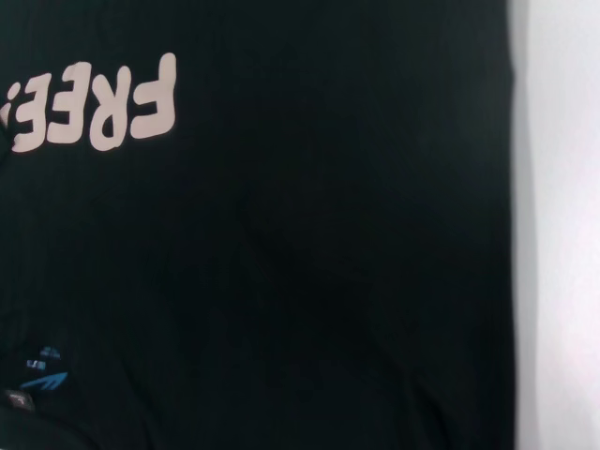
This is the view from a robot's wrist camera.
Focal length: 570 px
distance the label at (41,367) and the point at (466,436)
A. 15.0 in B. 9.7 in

B

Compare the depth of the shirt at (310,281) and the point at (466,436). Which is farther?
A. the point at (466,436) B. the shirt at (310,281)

B

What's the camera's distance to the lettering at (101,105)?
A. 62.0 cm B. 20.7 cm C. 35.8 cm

C

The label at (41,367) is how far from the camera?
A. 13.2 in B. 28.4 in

A

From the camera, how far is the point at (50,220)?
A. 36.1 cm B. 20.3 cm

A

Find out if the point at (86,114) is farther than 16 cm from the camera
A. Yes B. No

A

